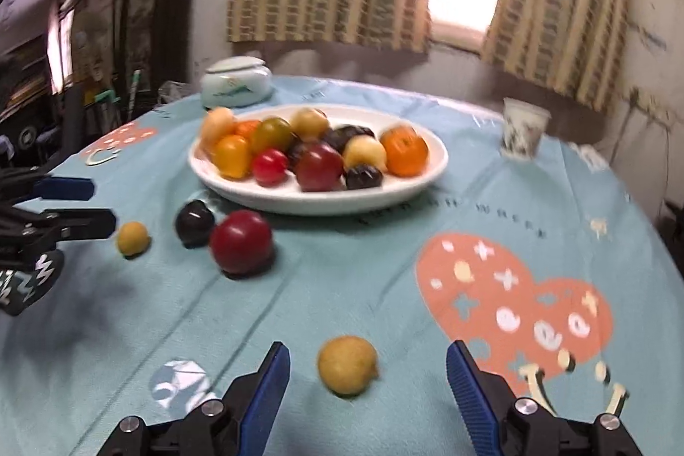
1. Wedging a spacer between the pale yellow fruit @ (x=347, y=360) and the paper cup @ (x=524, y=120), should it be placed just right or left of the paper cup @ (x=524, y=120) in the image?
left
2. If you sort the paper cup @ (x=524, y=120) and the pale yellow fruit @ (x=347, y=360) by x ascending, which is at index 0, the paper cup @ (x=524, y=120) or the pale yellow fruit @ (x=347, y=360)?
the pale yellow fruit
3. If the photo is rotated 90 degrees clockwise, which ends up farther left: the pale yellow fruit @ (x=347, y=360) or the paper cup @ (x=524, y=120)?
the pale yellow fruit
